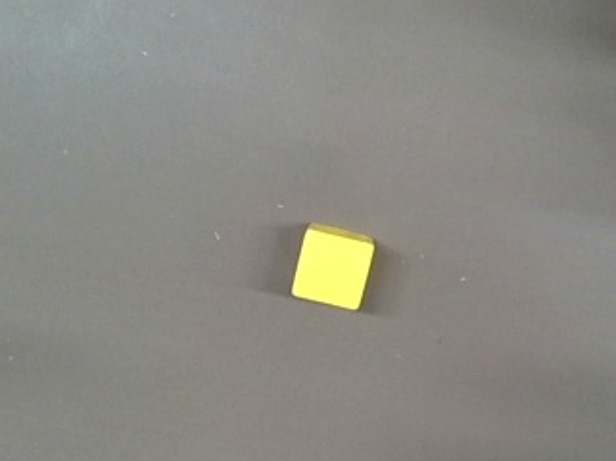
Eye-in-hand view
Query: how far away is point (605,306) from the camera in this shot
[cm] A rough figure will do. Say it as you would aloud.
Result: fifty-seven centimetres
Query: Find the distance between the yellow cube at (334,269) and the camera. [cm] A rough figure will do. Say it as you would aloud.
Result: fifty-three centimetres
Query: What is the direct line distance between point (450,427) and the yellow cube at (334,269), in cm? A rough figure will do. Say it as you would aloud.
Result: seventeen centimetres
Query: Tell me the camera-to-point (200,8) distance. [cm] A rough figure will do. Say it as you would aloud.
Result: fifty-seven centimetres
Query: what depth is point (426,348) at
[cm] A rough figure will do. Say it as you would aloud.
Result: fifty-eight centimetres
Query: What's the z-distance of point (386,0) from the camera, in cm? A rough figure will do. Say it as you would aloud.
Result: fifty-six centimetres
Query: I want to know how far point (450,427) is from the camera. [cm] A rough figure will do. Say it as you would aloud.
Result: fifty-nine centimetres
